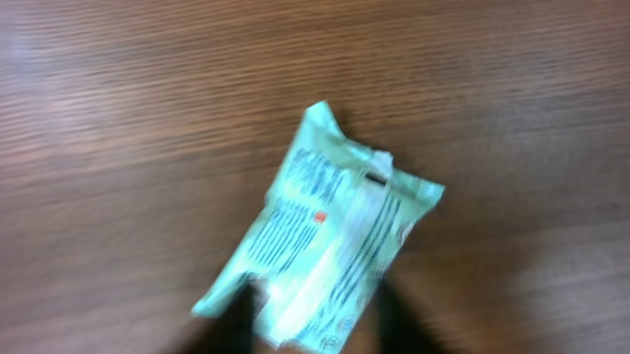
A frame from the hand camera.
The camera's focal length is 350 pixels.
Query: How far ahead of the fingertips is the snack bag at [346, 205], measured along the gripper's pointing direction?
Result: The snack bag at [346, 205]: 6.0 centimetres.
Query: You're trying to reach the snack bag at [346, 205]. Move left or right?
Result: Hmm, right.
